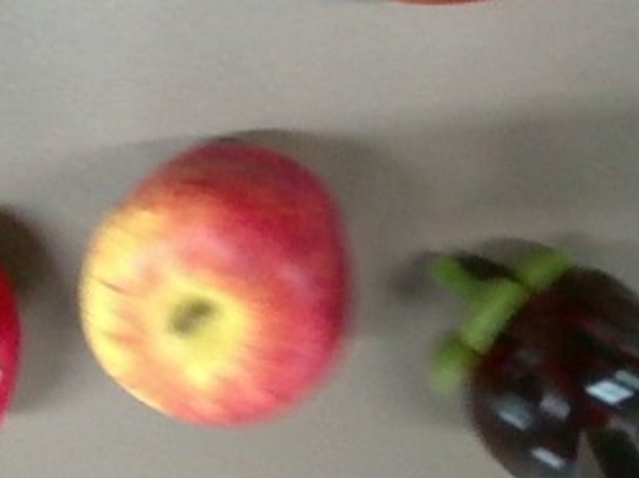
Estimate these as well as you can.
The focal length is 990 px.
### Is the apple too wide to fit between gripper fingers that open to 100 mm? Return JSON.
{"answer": false}

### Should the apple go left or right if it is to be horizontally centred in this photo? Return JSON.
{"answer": "right"}

